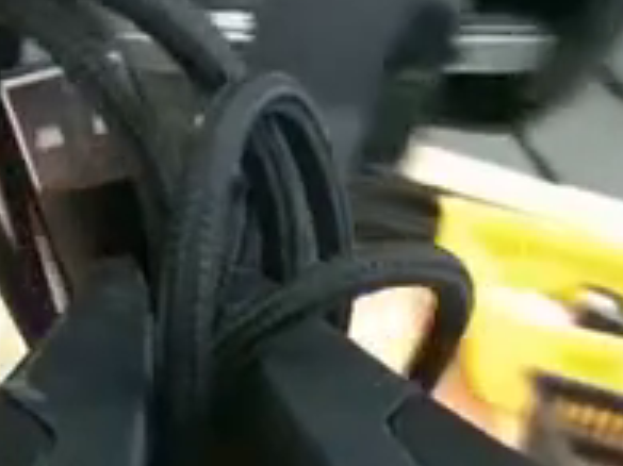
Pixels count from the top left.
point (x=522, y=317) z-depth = 49.8 cm.
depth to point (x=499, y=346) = 49.6 cm.
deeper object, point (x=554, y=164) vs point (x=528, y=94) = Point (x=554, y=164).
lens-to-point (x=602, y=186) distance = 335.1 cm.
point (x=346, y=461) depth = 7.0 cm.
